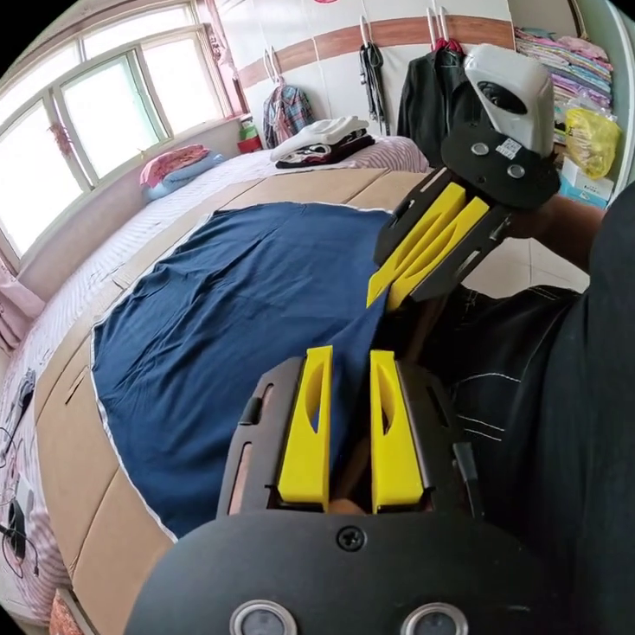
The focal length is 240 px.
Input: Looking at this photo, is the spot at 197,471 farther from the camera than the spot at 189,317?
A) Yes B) No
Output: B)
Input: what is distance of the spot at 358,222 to the camera
A) 5.9 inches B) 3.1 inches C) 21.6 inches D) 11.3 inches
Output: C)
Input: Depth-wise, the spot at 508,375 or the spot at 523,278: which comes first?
A) the spot at 523,278 B) the spot at 508,375
Output: B)
Input: Can you tell if the spot at 493,368 is more than 5 inches away from the camera?
A) Yes B) No
Output: A)
